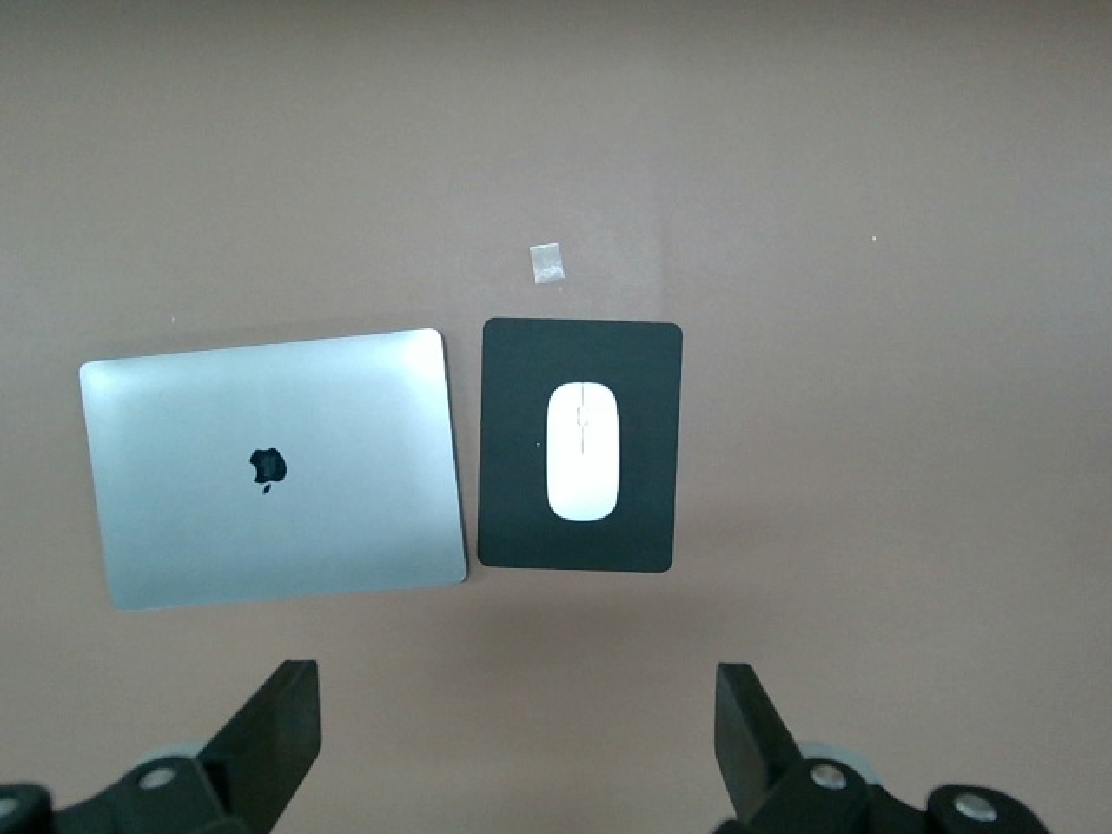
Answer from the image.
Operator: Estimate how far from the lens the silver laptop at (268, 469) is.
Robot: 555 mm or so.
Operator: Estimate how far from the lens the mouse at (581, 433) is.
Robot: 555 mm or so.
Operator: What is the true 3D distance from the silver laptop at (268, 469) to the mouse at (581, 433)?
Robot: That's roughly 260 mm.
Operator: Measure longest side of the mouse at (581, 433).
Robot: Approximately 113 mm.
